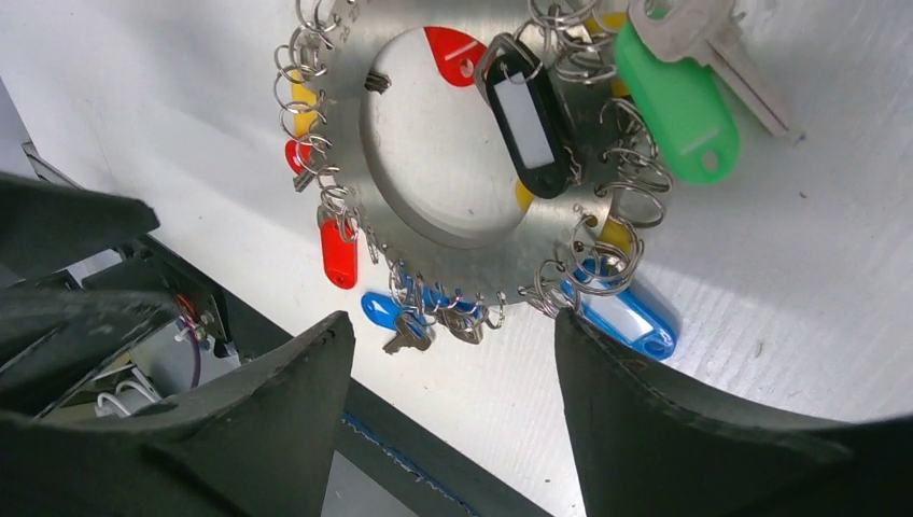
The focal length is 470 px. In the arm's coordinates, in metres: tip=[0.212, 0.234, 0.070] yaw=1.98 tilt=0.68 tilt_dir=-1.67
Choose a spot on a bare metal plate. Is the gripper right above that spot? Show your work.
Bare metal plate: pixel (486, 266)
Going straight down, the gripper lands at: (530, 249)
Gap right in the image ≈ -0.020 m
Gap up in the image ≈ -0.015 m
Image right, in the arm's axes = (cos(yaw), sin(yaw)) = (cos(1.98), sin(1.98)) = (-0.398, 0.917)
Image up, in the arm's axes = (-sin(yaw), cos(yaw)) = (-0.917, -0.398)
Move = gap right × image right + gap up × image up = -0.020 × (-0.398, 0.917) + (-0.015) × (-0.917, -0.398) = (0.022, -0.012) m
Target = tip + move = (0.212, 0.234) + (0.022, -0.012) = (0.234, 0.222) m
Distance to move = √(0.022² + (-0.012)²) = 0.025 m
Lined up (within 0.02 m)? 0.025 ≥ 0.02, so no
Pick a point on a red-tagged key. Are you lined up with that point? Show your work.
Red-tagged key: pixel (340, 252)
Going straight down, the gripper lands at: (530, 249)
Gap right in the image ≈ -0.114 m
Gap up in the image ≈ -0.039 m
Image right, in the arm's axes = (cos(yaw), sin(yaw)) = (cos(1.98), sin(1.98)) = (-0.398, 0.917)
Image up, in the arm's axes = (-sin(yaw), cos(yaw)) = (-0.917, -0.398)
Move = gap right × image right + gap up × image up = -0.114 × (-0.398, 0.917) + (-0.039) × (-0.917, -0.398) = (0.081, -0.089) m
Target = tip + move = (0.212, 0.234) + (0.081, -0.089) = (0.293, 0.145) m
Distance to move = √(0.081² + (-0.089)²) = 0.120 m
Lined up (within 0.02 m)? 0.120 ≥ 0.02, so no
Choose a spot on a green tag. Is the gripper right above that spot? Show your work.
Green tag: pixel (673, 88)
Going straight down, the gripper lands at: (530, 249)
Gap right in the image ≈ 0.042 m
Gap up in the image ≈ 0.068 m
Image right, in the arm's axes = (cos(yaw), sin(yaw)) = (cos(1.98), sin(1.98)) = (-0.398, 0.917)
Image up, in the arm's axes = (-sin(yaw), cos(yaw)) = (-0.917, -0.398)
Move = gap right × image right + gap up × image up = 0.042 × (-0.398, 0.917) + 0.068 × (-0.917, -0.398) = (-0.079, 0.011) m
Target = tip + move = (0.212, 0.234) + (-0.079, 0.011) = (0.133, 0.245) m
Distance to move = √((-0.079)² + 0.011²) = 0.080 m
Lined up (within 0.02 m)? 0.080 ≥ 0.02, so no
